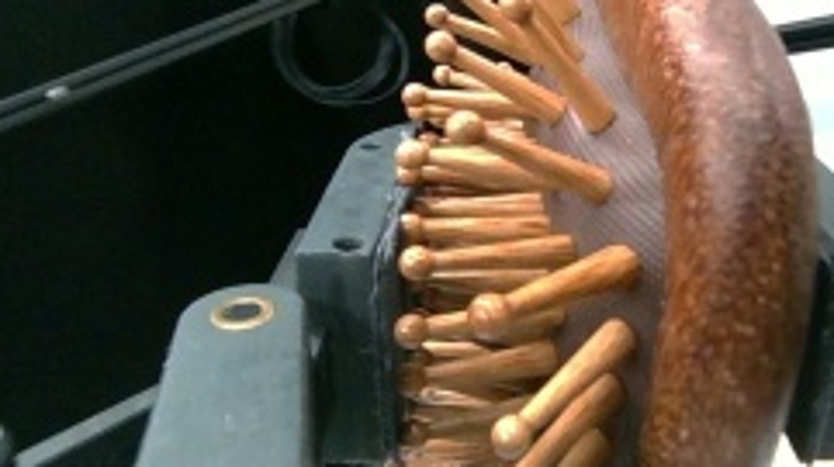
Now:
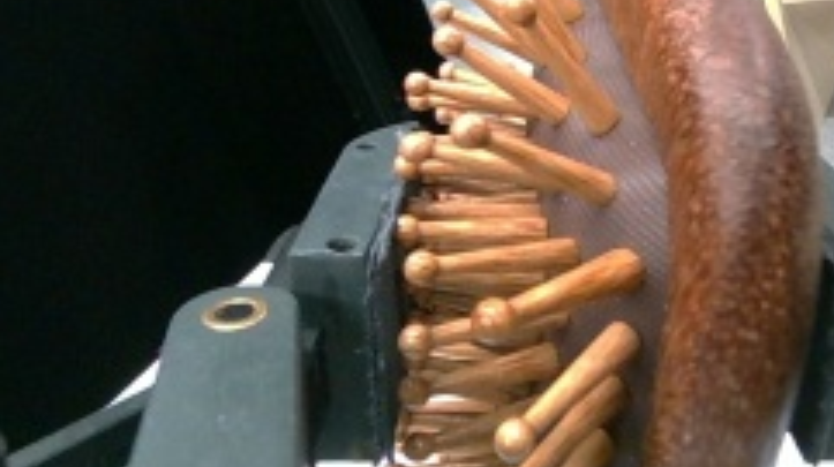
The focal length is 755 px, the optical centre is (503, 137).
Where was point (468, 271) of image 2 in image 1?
moved
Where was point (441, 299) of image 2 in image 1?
moved
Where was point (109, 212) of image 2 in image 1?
hidden
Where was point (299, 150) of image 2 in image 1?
hidden
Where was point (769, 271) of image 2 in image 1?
on the gripper
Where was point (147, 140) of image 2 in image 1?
hidden
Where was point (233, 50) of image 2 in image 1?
hidden
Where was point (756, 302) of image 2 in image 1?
on the gripper
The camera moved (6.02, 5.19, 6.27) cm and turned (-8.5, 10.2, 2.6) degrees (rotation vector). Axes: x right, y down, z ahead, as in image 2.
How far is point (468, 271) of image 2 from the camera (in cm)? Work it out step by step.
In image 1: it moved, so can't triangulate
Depth by eye ≈ 8.7 cm
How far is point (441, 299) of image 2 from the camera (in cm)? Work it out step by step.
In image 1: it moved, so can't triangulate
Depth by eye ≈ 8.9 cm
